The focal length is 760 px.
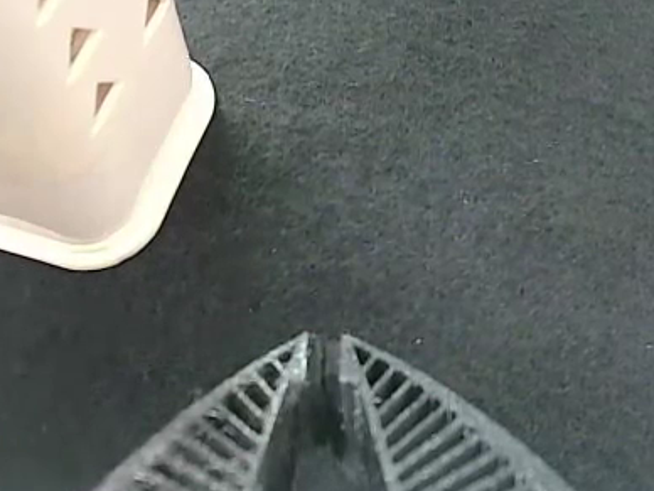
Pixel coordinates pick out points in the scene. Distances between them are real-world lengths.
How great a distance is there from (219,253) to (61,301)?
1.72 inches

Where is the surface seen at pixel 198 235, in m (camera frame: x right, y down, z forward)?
(-0.037, -0.003, 0.224)

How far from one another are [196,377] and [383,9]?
0.14m

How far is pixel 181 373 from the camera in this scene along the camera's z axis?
0.21m

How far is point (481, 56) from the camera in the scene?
0.799 ft

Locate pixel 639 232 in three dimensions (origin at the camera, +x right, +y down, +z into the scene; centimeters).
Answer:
(9.0, -0.4, 21.6)

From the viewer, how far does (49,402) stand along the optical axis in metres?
0.20

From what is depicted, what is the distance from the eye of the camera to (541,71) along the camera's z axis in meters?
0.24

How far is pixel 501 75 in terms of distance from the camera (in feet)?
0.79

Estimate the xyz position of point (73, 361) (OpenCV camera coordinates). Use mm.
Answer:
(-66, 30, 205)

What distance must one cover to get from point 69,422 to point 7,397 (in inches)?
0.71

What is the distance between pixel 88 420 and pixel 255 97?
0.11 metres

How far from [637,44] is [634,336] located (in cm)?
10.1

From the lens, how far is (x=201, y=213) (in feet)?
0.75

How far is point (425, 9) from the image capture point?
253mm

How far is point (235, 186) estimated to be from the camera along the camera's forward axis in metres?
0.23

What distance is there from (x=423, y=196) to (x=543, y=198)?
0.04 metres

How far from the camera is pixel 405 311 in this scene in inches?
8.32
